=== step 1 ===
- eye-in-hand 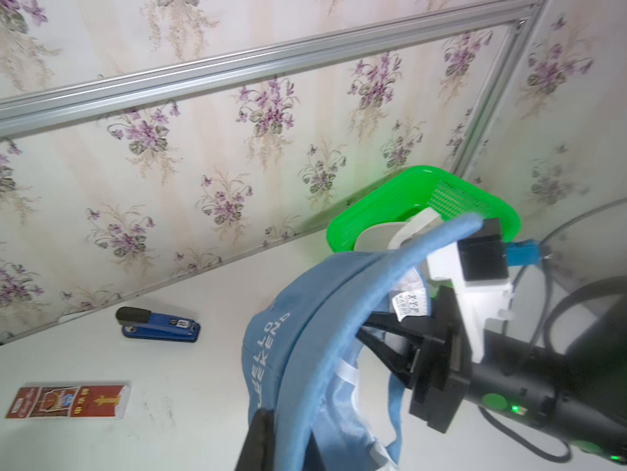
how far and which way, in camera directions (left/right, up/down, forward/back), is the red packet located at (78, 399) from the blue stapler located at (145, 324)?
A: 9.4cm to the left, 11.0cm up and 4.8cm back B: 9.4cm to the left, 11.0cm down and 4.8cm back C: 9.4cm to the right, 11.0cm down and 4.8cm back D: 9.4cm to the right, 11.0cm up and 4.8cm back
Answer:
B
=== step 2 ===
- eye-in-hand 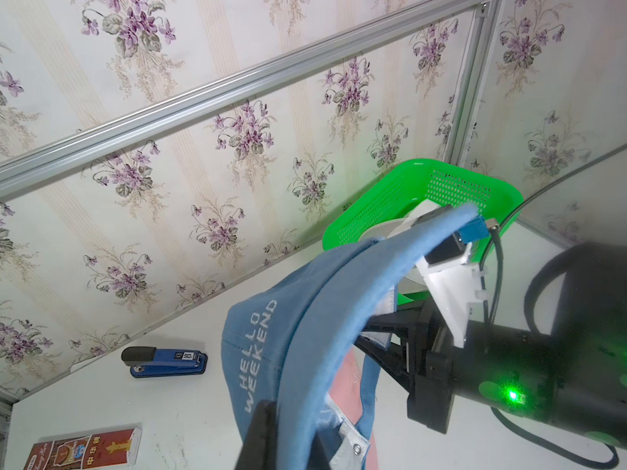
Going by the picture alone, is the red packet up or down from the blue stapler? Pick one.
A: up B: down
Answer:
B
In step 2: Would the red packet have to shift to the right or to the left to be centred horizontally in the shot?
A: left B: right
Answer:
B
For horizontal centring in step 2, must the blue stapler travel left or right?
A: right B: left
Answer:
A
